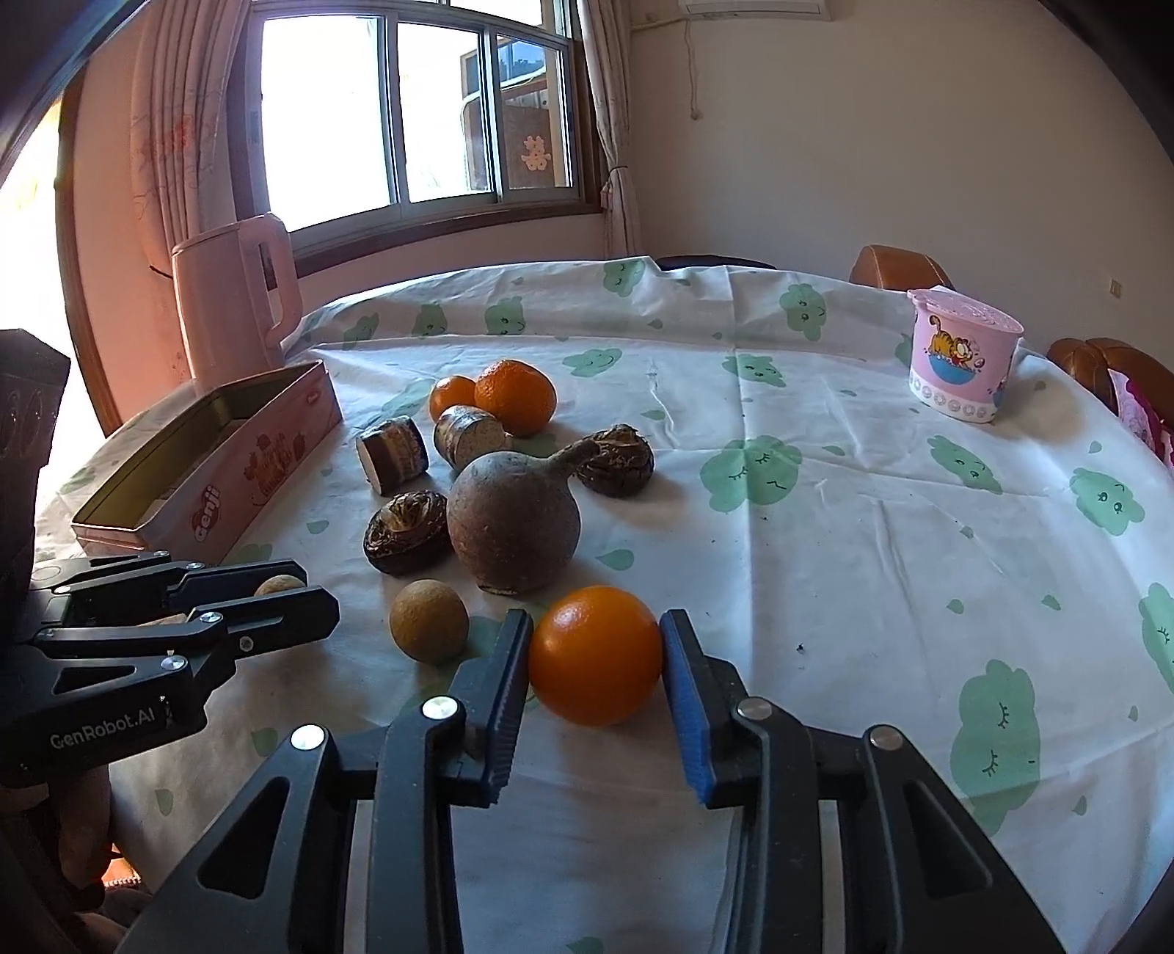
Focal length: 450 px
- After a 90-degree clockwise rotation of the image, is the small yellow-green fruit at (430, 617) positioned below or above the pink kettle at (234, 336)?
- Below.
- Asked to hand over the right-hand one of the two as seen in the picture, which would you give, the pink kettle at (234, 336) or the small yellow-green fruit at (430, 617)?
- The small yellow-green fruit.
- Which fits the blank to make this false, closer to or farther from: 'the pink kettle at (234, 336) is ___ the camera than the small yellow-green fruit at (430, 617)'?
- Closer to.
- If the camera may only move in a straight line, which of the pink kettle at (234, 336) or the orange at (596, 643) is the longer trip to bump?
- The pink kettle.
